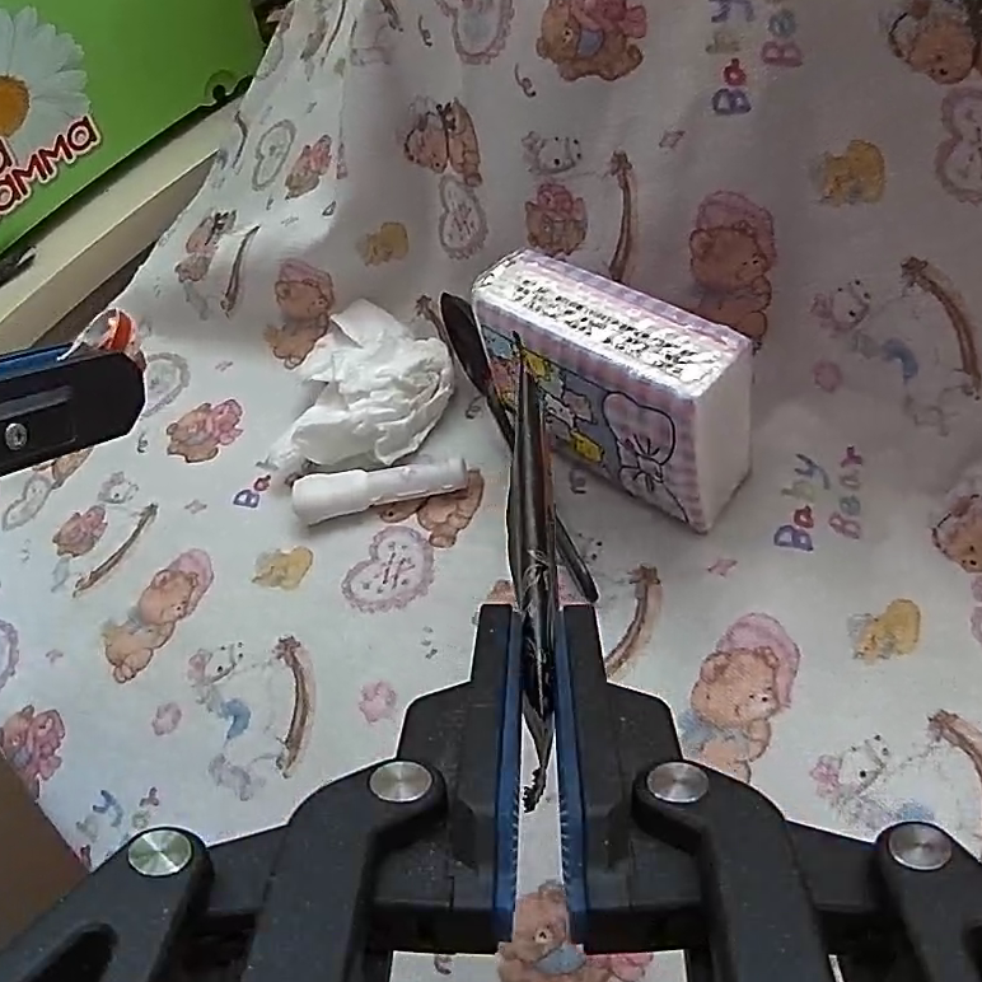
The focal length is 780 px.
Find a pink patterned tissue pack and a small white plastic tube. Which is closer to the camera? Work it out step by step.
Pink patterned tissue pack: at (617, 383), depth ≈ 17.7 cm
Small white plastic tube: at (377, 486), depth ≈ 22.4 cm
Comparison: 17.7 < 22.4
Closer to the camera: pink patterned tissue pack
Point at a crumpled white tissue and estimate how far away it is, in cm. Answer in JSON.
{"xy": [377, 397], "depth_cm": 23.3}
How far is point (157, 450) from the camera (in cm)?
26.6
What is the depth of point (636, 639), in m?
0.184
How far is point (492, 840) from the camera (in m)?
0.070
